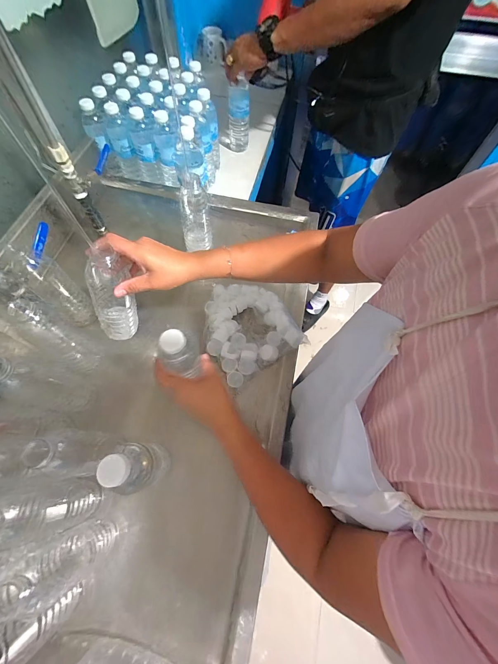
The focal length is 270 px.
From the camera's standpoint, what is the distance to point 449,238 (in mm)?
239

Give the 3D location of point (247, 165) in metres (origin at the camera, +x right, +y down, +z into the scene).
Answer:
(-0.003, -0.540, 0.879)

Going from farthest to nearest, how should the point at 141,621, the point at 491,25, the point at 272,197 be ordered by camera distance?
1. the point at 272,197
2. the point at 491,25
3. the point at 141,621

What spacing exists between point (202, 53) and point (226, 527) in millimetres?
1584

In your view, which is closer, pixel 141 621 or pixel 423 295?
pixel 423 295

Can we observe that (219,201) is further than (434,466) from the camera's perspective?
Yes

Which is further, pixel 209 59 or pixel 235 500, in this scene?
pixel 209 59

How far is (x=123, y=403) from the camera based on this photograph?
1.788 feet

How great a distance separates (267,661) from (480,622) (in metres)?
1.770

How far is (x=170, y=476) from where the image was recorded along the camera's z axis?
521 mm

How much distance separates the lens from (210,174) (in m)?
0.821

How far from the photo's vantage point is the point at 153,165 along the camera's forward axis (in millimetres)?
734

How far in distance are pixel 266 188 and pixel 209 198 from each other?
0.820 meters

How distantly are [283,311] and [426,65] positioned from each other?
0.754 metres

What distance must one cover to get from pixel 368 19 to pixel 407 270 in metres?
0.629

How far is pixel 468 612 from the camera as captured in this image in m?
0.161

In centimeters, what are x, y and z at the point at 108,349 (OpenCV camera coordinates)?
(-28.3, 3.5, 54.6)

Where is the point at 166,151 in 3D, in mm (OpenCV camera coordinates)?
(-208, -452, 681)

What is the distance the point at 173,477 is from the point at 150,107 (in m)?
0.851

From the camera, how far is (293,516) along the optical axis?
337mm

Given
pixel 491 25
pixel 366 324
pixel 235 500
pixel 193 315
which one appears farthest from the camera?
pixel 491 25

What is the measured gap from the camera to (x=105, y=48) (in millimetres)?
696

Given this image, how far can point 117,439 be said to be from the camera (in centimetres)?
46.9
